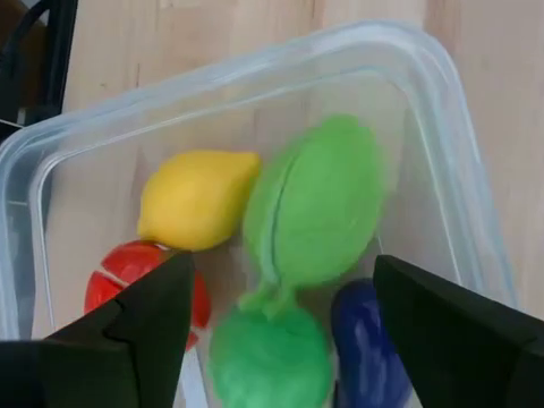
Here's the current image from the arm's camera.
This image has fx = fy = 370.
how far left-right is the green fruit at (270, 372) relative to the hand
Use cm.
0.2 left
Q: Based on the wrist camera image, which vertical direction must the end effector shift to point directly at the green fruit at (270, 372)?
down
